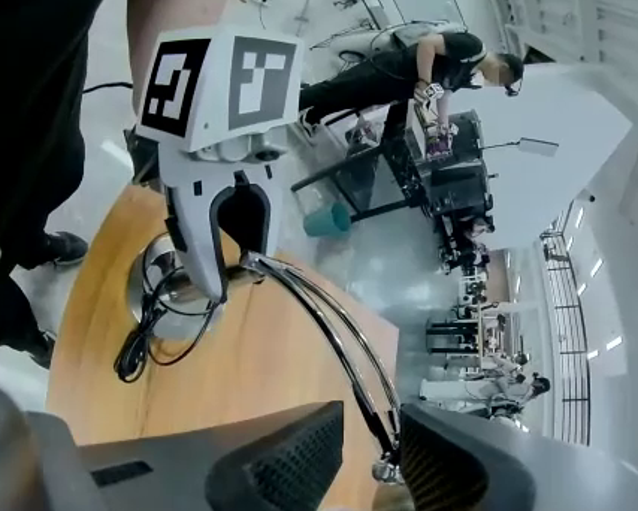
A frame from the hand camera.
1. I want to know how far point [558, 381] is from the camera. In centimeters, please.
roughly 261.3 cm
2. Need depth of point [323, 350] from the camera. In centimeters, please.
roughly 56.9 cm
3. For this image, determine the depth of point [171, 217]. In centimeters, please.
roughly 16.1 cm
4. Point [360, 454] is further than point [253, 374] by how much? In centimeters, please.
roughly 16.1 cm
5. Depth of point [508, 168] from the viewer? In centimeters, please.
roughly 245.6 cm
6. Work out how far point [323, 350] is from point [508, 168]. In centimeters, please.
roughly 356.6 cm
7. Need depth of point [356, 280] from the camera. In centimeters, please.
roughly 189.6 cm
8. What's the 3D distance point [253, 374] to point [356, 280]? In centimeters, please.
roughly 155.1 cm
